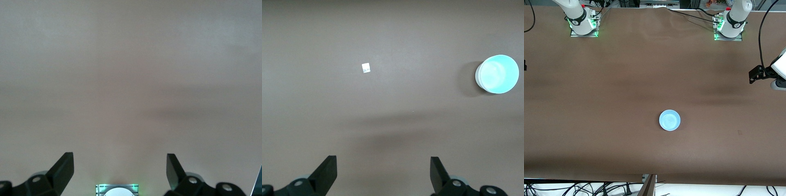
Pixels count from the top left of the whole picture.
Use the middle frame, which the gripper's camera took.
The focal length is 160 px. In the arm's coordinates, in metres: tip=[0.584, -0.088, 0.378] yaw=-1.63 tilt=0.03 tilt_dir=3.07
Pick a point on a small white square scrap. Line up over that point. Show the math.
Small white square scrap: pixel (366, 68)
Spot straight below the gripper: (391, 104)
Gap right in the image ≈ -0.082 m
Gap up in the image ≈ 0.126 m
Image right, in the arm's axes = (cos(yaw), sin(yaw)) = (cos(-1.63), sin(-1.63)) = (-0.059, -0.998)
Image up, in the arm's axes = (-sin(yaw), cos(yaw)) = (0.998, -0.059)
Move = gap right × image right + gap up × image up = -0.082 × (-0.059, -0.998) + 0.126 × (0.998, -0.059) = (0.131, 0.074) m
Goal = tip + move = (0.584, -0.088) + (0.131, 0.074) = (0.715, -0.014) m
Distance to move = √(0.131² + 0.074²) = 0.150 m
Lined up to begin with (within 0.02 m)? 0.150 ≥ 0.02, so no
